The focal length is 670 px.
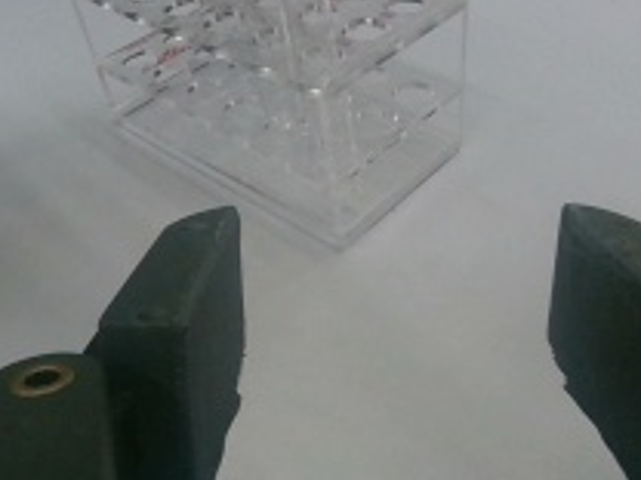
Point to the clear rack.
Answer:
[315,106]

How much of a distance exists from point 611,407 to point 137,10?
24.6 cm

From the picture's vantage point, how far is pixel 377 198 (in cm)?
27.1

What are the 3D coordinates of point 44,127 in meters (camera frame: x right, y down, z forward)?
(-0.139, -0.057, 0.346)

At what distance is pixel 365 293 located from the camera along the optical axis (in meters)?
0.245

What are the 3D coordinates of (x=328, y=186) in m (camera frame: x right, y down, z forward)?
(0.003, -0.020, 0.249)

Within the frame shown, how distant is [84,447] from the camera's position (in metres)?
0.062

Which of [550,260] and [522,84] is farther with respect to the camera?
[522,84]

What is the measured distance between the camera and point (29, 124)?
0.349 m

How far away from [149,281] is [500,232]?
0.198 meters

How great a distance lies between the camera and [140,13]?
0.891 feet

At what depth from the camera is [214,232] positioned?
9.7cm

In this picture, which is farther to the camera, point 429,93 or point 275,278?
point 429,93

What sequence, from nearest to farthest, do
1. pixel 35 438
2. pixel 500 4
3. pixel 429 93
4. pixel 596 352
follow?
pixel 35 438, pixel 596 352, pixel 429 93, pixel 500 4

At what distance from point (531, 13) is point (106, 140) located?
24.3 centimetres

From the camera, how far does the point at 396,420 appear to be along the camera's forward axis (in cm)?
20.7

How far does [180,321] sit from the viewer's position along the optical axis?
2.96 inches

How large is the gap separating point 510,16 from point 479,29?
0.022m
